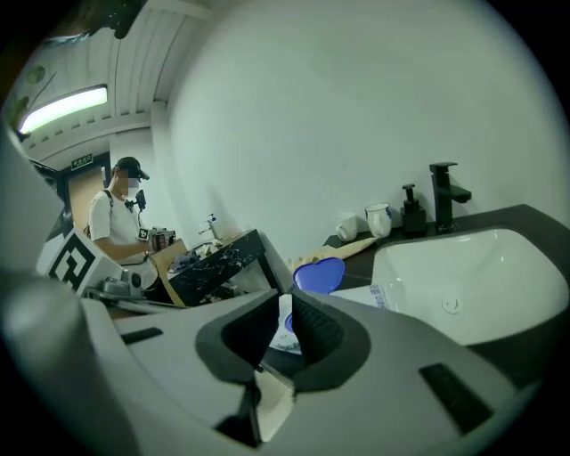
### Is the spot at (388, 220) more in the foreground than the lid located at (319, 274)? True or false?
false

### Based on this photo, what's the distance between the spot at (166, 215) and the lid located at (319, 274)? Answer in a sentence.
It comes to 1.771 metres.

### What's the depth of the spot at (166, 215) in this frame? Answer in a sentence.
I'd estimate 1.257 metres.

